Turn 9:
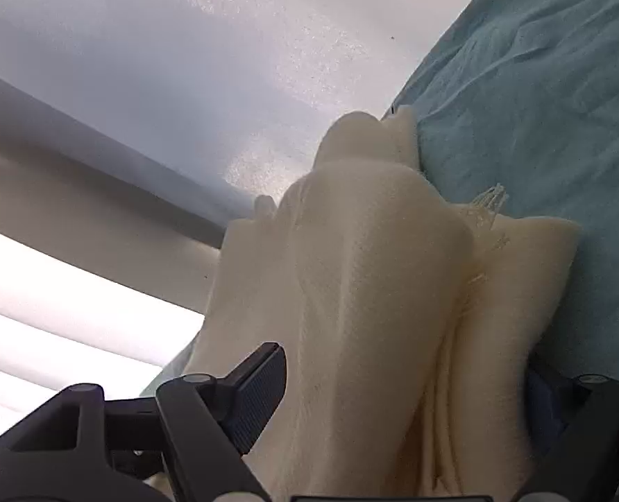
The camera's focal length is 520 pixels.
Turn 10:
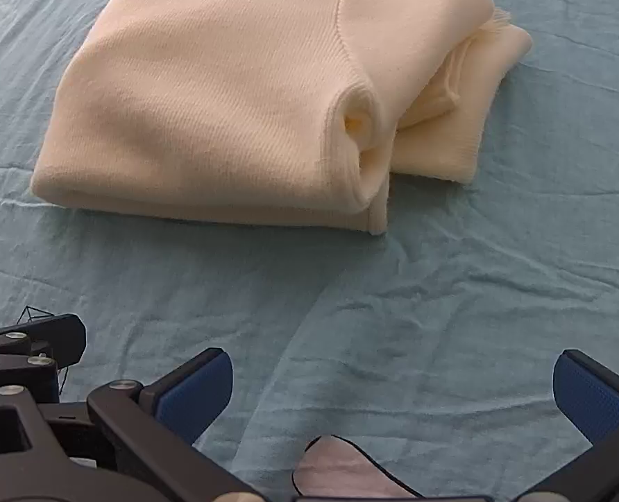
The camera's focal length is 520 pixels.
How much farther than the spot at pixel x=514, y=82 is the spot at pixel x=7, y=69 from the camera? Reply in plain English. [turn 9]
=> The depth gap between the spot at pixel x=514, y=82 and the farther spot at pixel x=7, y=69 is 164mm.
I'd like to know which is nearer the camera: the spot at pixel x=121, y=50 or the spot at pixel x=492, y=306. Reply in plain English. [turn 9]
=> In the depth comparison of the spot at pixel x=121, y=50 and the spot at pixel x=492, y=306, the closer one is the spot at pixel x=492, y=306.
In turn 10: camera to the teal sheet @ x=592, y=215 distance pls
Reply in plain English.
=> Along the camera's viewing axis, the teal sheet @ x=592, y=215 is 229mm out.
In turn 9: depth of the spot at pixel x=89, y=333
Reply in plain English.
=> From the lens, the spot at pixel x=89, y=333 is about 625mm away.
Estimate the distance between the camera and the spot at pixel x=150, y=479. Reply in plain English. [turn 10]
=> The distance from the camera to the spot at pixel x=150, y=479 is 68mm.
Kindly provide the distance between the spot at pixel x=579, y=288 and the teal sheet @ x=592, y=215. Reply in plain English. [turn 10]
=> Going straight from the spot at pixel x=579, y=288 to the teal sheet @ x=592, y=215 covers 42mm.
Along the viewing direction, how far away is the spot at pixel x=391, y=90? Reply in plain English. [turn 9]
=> The estimated depth of the spot at pixel x=391, y=90 from the camera is 388mm.
